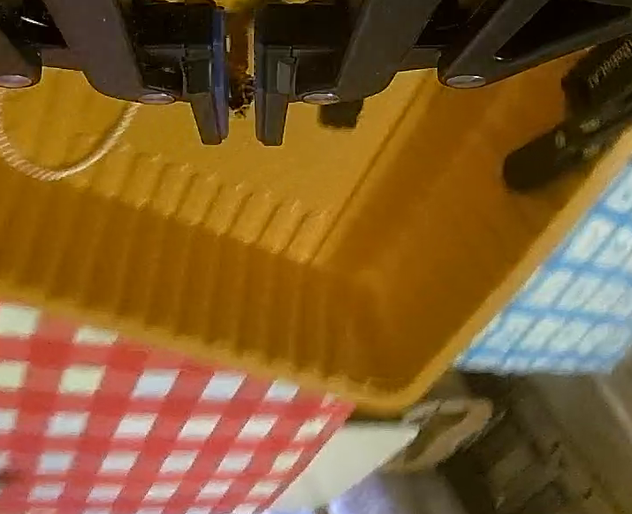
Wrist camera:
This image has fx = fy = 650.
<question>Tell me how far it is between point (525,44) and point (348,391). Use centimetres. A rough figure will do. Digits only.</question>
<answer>27</answer>
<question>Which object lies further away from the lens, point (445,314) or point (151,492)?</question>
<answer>point (151,492)</answer>
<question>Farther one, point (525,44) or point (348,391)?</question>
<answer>point (348,391)</answer>
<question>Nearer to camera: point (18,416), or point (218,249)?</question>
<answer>point (218,249)</answer>
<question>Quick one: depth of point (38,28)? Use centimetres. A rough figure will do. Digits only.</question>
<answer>8</answer>
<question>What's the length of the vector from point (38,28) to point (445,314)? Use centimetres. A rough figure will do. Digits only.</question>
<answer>26</answer>
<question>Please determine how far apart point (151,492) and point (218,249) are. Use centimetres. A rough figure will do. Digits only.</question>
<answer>34</answer>
